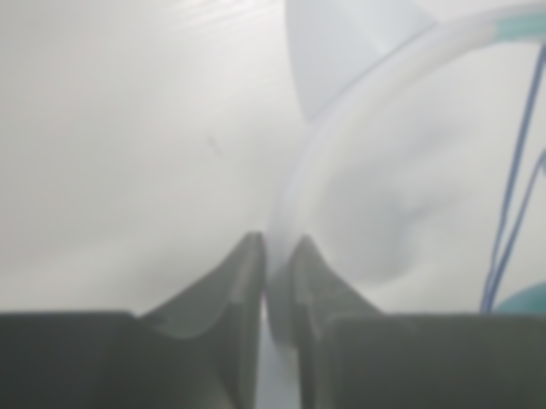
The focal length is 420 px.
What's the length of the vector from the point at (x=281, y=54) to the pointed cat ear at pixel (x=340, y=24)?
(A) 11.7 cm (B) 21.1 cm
(A)
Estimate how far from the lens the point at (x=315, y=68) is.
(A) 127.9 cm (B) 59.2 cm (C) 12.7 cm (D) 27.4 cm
(C)
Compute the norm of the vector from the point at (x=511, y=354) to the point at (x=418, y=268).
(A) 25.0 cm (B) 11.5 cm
(A)
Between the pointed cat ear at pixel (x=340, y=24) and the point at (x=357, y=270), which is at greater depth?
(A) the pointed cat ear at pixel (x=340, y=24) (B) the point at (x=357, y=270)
(B)
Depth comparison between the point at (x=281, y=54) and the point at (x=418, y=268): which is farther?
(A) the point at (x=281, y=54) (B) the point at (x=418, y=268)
(B)
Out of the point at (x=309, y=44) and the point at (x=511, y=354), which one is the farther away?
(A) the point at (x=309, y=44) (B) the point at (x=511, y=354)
(A)
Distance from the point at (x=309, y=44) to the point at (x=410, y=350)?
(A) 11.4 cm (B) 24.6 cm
(A)
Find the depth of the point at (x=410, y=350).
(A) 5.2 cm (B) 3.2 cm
(B)
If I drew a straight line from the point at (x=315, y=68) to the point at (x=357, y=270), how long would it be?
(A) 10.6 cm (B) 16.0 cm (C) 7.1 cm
(B)
